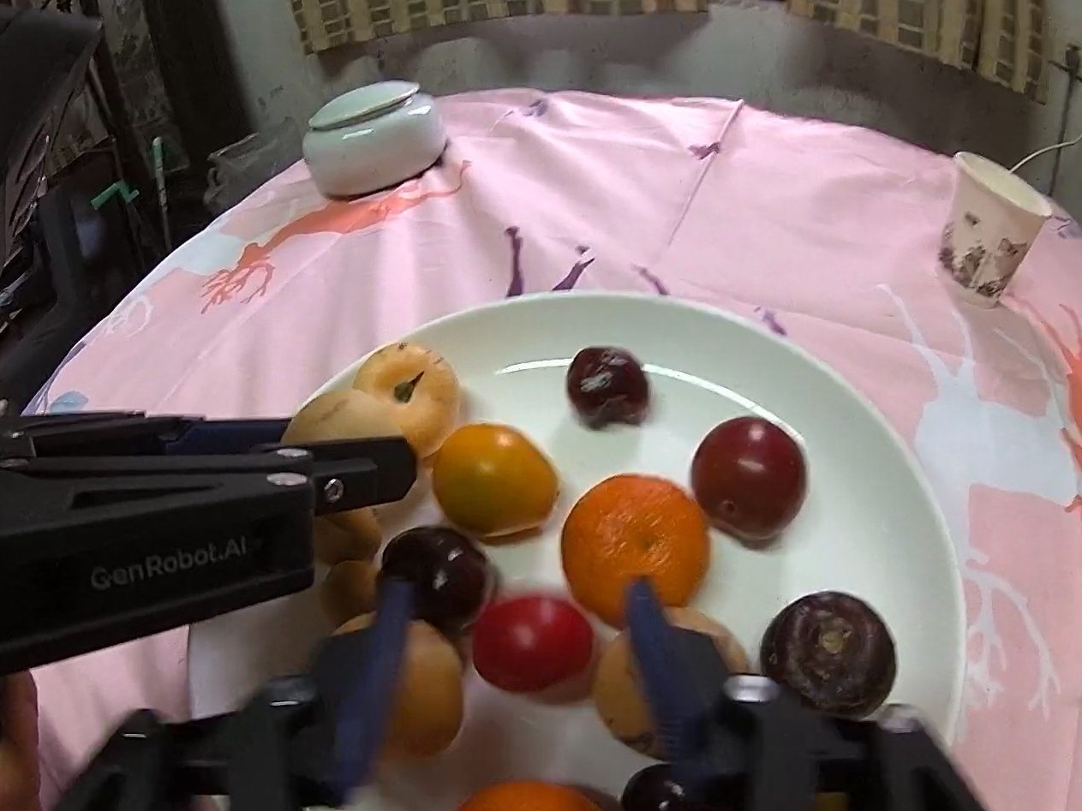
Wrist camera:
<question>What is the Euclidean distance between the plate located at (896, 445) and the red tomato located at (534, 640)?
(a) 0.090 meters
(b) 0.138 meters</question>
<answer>b</answer>
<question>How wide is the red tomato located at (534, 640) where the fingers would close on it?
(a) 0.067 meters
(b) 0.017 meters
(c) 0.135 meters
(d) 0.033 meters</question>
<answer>d</answer>
